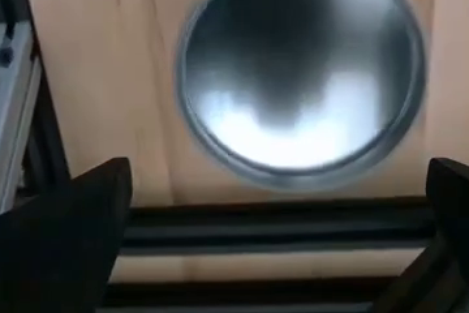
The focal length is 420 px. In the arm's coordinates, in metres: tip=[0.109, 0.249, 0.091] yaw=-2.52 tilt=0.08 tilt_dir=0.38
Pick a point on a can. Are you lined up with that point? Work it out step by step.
Can: pixel (302, 69)
Where the gripper would land: (283, 71)
Offset right in the picture ≈ 0.009 m
Offset up in the picture ≈ 0.001 m
Picture right, in the arm's axes = (cos(yaw), sin(yaw)) = (cos(-2.52), sin(-2.52)) = (-0.813, -0.582)
Picture up, in the arm's axes = (-sin(yaw), cos(yaw)) = (0.582, -0.813)
Move = offset right × picture right + offset up × picture up = 0.009 × (-0.813, -0.582) + 0.001 × (0.582, -0.813) = (-0.007, -0.006) m
New position = tip + move = (0.109, 0.249) + (-0.007, -0.006) = (0.102, 0.243) m
Distance to move = √((-0.007)² + (-0.006)²) = 0.009 m
Lined up (within 0.02 m)? 0.009 < 0.02, so yes
